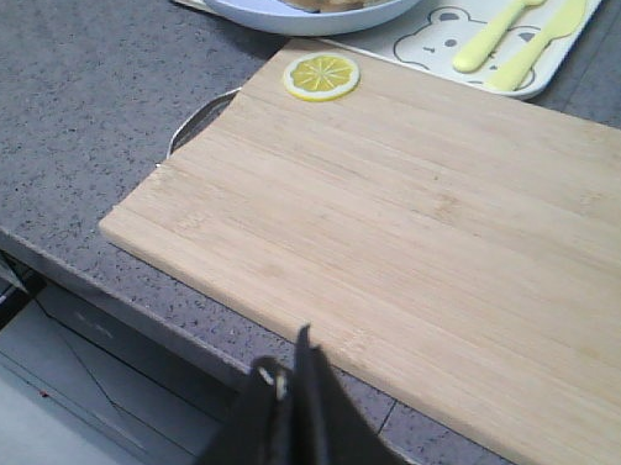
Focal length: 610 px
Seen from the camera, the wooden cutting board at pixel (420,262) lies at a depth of 357 mm.
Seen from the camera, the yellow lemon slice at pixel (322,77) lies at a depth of 466 mm.
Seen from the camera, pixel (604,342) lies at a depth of 319 mm.
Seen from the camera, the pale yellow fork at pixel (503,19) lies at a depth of 514 mm.
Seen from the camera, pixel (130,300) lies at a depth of 367 mm.
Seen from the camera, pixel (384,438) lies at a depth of 310 mm.
